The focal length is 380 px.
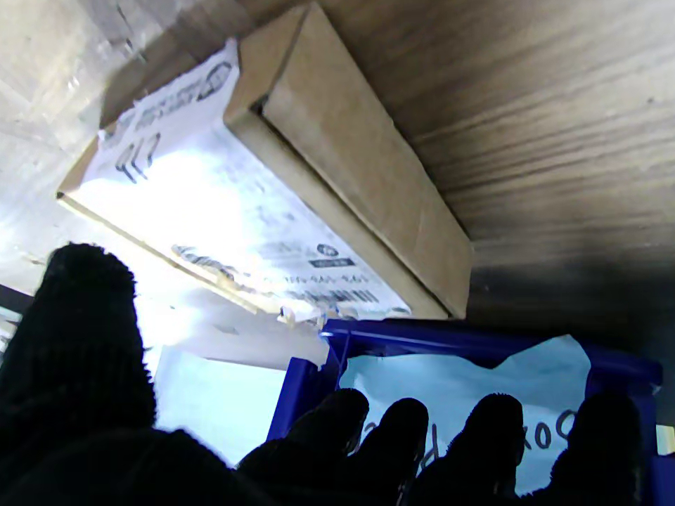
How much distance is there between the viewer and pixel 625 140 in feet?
0.290

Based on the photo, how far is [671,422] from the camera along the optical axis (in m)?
0.305

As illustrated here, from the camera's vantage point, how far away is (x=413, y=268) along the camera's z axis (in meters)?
0.109

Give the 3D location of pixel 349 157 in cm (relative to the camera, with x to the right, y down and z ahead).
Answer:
(0.3, -2.1, 8.7)

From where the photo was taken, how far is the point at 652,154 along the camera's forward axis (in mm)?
90

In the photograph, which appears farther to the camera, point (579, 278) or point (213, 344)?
point (213, 344)

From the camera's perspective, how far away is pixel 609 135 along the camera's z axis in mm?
88

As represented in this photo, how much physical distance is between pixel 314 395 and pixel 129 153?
19.5 cm

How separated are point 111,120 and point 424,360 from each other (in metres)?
0.192

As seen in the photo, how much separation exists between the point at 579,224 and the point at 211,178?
0.112 meters

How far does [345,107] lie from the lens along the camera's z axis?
87 millimetres

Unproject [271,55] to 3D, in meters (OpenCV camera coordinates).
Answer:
(-0.013, -0.039, 0.077)

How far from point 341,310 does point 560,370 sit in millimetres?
117

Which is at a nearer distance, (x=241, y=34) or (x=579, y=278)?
(x=241, y=34)

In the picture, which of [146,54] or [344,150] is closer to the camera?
[344,150]

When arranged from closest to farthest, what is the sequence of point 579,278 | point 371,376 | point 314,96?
1. point 314,96
2. point 579,278
3. point 371,376

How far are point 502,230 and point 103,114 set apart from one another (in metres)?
0.146

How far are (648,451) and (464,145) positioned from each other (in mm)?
164

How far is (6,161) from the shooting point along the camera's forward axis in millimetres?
197

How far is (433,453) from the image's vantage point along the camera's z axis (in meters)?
0.205

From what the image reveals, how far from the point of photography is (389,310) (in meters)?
0.141

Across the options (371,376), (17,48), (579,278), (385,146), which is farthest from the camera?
(371,376)

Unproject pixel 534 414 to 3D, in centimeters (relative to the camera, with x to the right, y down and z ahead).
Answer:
(10.1, 8.3, 18.9)
